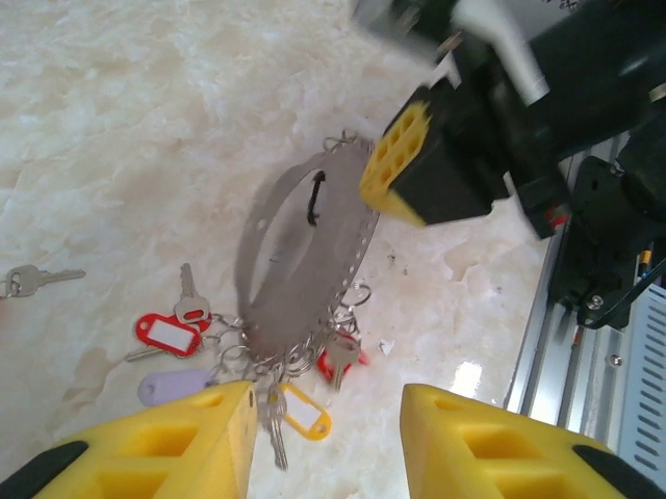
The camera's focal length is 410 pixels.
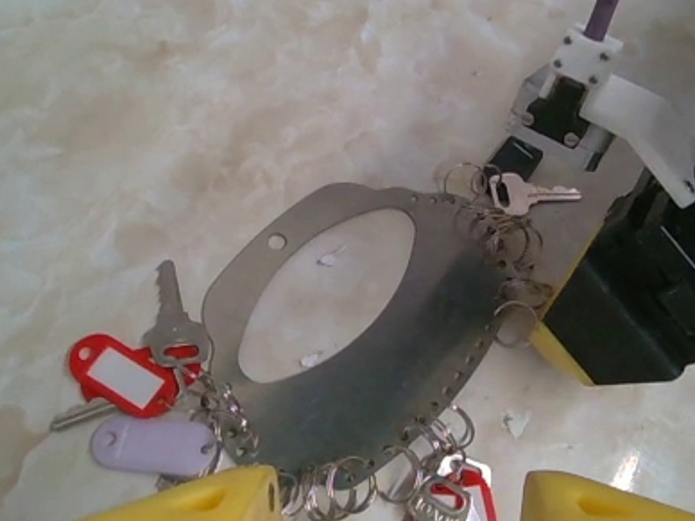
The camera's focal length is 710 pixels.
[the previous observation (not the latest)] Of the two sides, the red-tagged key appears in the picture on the left.
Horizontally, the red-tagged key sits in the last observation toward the left.
